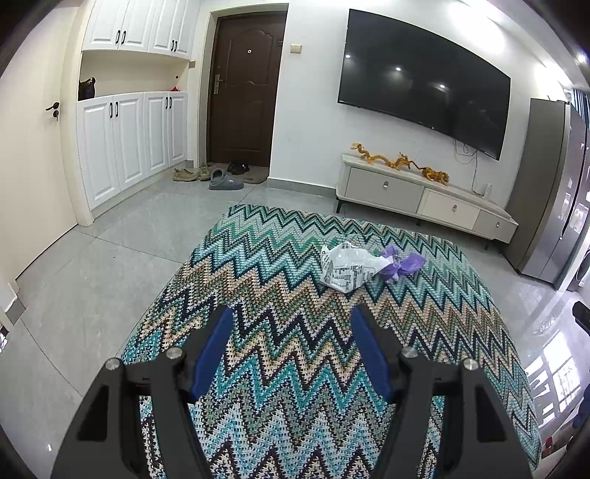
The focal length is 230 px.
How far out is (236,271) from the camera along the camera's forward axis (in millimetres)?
340

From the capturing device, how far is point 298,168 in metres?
1.86

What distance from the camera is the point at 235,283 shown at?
31.9 cm

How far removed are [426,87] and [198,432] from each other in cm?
210.0

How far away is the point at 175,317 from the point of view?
0.831ft

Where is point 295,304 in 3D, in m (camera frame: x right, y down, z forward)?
(0.006, 0.076, 0.300)

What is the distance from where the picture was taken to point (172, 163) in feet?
6.87

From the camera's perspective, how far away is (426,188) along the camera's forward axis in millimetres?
1451

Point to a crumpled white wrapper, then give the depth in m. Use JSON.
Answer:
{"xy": [347, 267], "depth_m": 0.333}

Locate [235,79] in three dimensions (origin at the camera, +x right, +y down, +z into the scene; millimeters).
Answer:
(-635, -1892, 1963)

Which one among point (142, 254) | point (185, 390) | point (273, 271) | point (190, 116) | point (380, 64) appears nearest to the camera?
point (185, 390)

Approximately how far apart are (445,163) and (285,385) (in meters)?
2.06

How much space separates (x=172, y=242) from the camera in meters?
1.18

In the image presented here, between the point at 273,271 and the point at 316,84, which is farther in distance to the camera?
the point at 316,84

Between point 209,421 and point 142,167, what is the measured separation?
219.7cm

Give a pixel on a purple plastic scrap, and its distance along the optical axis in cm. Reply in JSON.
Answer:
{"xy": [404, 266], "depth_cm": 35.7}

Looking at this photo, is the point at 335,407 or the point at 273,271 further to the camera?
the point at 273,271

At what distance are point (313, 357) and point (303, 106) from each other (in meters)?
1.82

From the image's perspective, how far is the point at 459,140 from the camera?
1.35m
